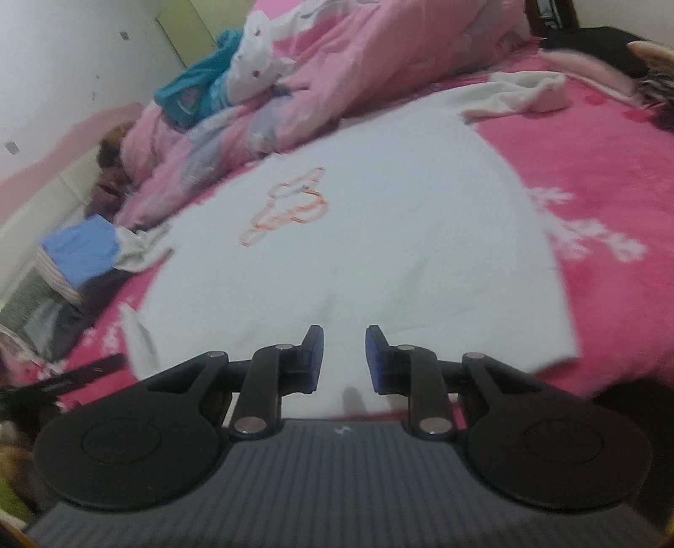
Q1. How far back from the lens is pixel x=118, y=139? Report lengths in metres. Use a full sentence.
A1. From where the picture was taken, pixel x=118, y=139 is about 1.051 m away.

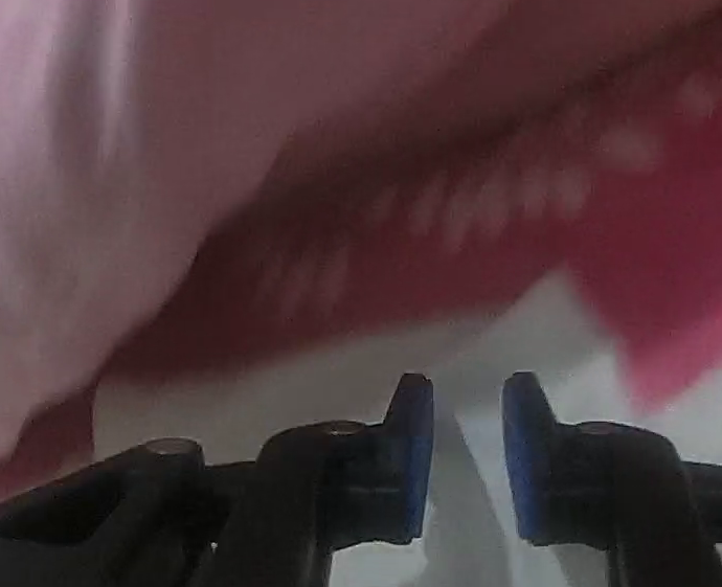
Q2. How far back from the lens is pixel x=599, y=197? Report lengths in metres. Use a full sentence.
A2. From where the picture was taken, pixel x=599, y=197 is about 0.219 m away.

